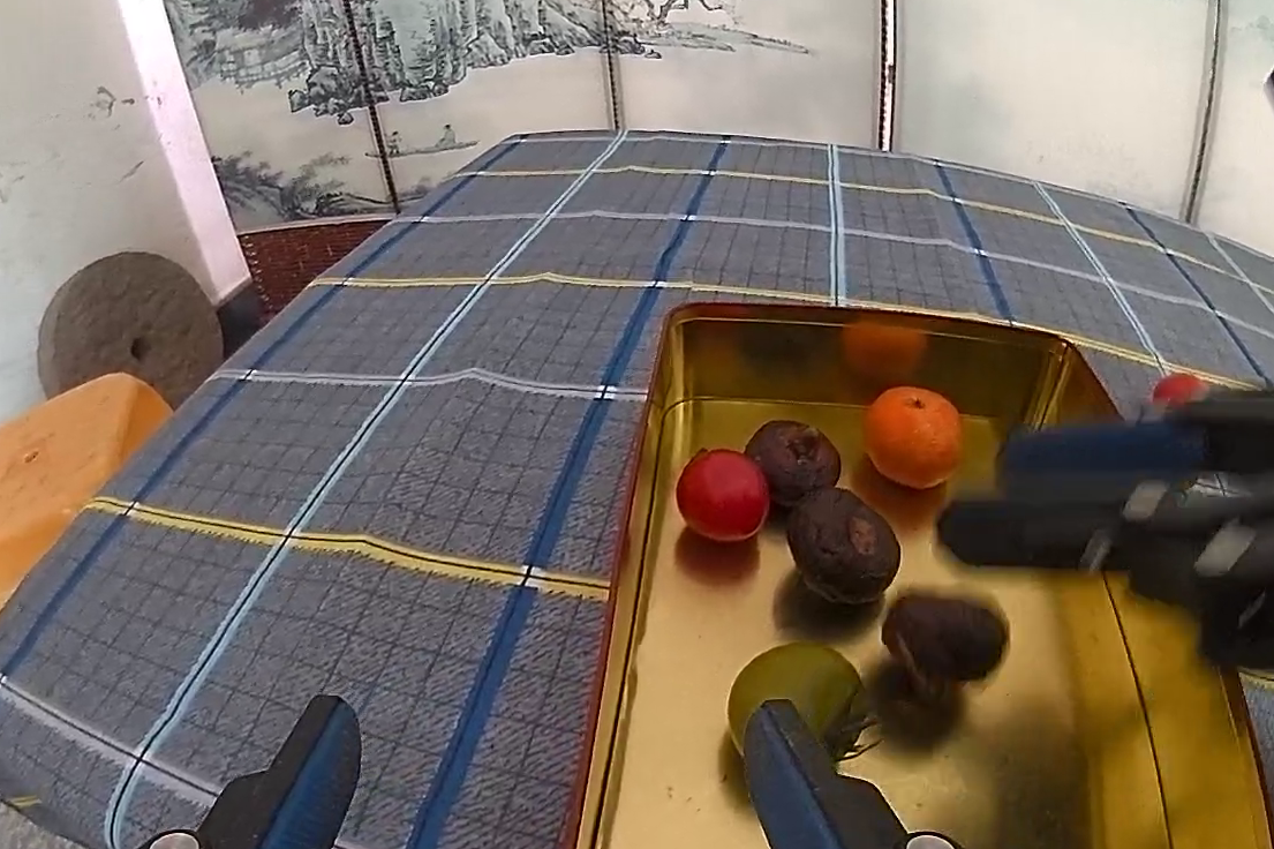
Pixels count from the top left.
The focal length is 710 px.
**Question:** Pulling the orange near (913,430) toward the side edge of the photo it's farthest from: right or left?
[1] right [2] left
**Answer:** [2]

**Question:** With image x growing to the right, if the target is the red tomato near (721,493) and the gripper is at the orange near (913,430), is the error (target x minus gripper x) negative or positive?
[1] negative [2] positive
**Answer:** [1]

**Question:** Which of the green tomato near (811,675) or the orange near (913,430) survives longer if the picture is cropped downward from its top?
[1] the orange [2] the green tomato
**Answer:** [2]

